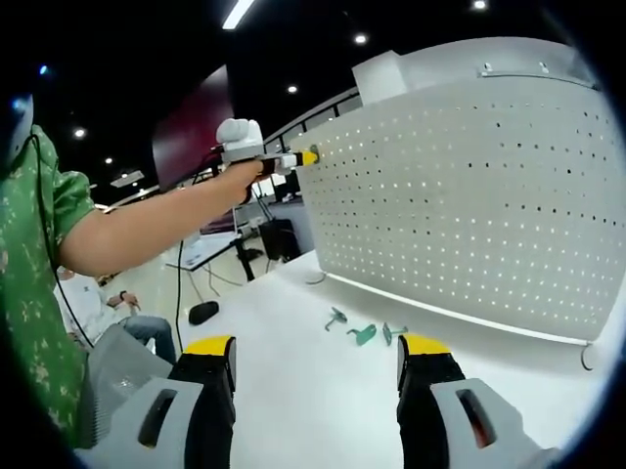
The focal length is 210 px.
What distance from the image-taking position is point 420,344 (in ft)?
0.266

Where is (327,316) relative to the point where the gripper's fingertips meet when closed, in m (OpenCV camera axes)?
(0.010, 0.096, 0.275)

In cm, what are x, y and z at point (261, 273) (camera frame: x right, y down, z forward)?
(-72.9, 41.2, 264.8)

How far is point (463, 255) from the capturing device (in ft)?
0.837

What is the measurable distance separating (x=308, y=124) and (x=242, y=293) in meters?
4.566

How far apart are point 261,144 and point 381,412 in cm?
43.2

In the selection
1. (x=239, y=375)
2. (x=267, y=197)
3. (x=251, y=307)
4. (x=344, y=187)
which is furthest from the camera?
(x=267, y=197)

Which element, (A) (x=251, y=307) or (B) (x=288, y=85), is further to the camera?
(B) (x=288, y=85)

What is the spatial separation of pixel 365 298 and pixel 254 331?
0.814 ft

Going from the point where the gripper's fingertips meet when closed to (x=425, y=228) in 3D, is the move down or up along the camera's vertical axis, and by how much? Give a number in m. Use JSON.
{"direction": "up", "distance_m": 0.077}

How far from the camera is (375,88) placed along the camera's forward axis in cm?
208.0

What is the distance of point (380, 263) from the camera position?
0.399 m

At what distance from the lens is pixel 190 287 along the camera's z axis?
110.86 inches

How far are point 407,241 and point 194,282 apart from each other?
3459 mm

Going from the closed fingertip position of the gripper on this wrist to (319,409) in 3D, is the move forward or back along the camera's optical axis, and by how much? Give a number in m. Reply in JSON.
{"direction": "forward", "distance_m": 0.079}

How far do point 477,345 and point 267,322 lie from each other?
0.410 metres

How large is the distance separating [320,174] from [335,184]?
4.9 cm

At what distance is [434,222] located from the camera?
0.278 metres

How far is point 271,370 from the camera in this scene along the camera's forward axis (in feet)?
0.946

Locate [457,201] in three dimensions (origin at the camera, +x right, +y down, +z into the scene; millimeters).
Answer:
(197, -57, 237)

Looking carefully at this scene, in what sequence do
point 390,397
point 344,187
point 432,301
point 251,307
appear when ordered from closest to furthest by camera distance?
point 390,397 < point 432,301 < point 344,187 < point 251,307

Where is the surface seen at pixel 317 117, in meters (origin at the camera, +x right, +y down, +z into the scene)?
(0.013, -2.704, 3.907)

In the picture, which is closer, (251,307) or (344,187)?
(344,187)

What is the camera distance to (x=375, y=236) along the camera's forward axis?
0.386 m

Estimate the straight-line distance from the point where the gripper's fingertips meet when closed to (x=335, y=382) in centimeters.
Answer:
19.1

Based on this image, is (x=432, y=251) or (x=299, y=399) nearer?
(x=299, y=399)

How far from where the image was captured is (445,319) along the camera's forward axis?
29.7 cm
